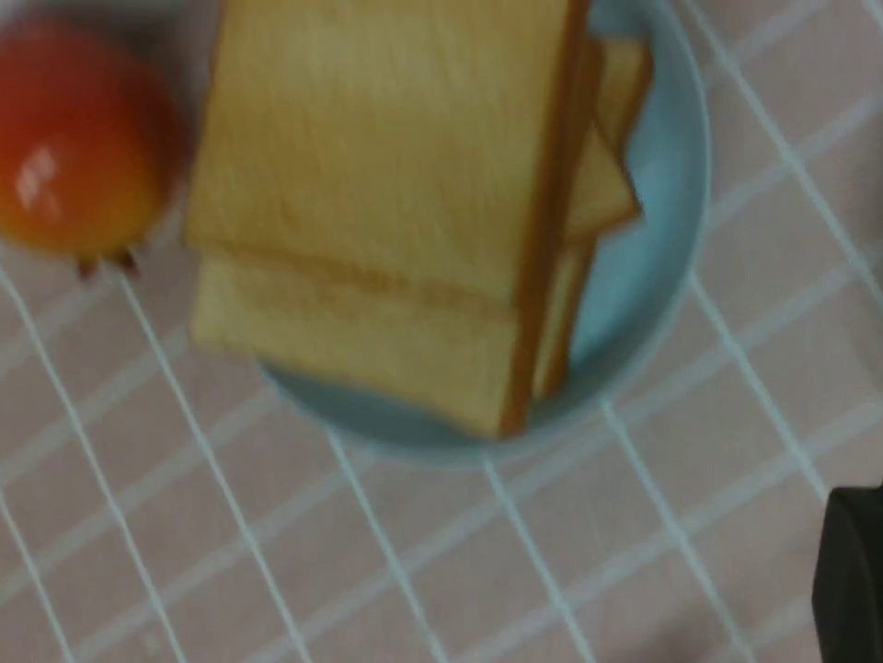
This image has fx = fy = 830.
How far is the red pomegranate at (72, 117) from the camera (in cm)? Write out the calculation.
Physical span ≈ 7.6 cm
Edge pixels: (14, 242), (109, 41)
Span in the image = √((109 − 14)² + (242 − 41)²) = 222 px
Distance from the camera = focal length × physical span / span in the image = 830 × 7.6 / 222 = 28.4 cm
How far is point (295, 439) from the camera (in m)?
0.331
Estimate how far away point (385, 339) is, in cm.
27.1
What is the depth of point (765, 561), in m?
0.285
